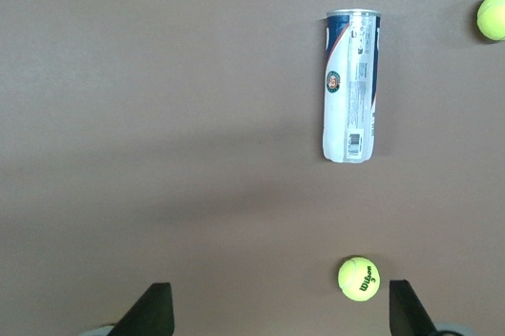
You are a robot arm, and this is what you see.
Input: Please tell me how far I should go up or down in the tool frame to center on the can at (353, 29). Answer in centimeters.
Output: 18.4 centimeters up
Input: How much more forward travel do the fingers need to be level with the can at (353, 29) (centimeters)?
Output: 34.7 centimeters
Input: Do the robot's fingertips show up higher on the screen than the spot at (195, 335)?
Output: yes
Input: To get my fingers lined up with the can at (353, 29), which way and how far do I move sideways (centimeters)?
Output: 7.7 centimeters right
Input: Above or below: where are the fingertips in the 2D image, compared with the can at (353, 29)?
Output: below
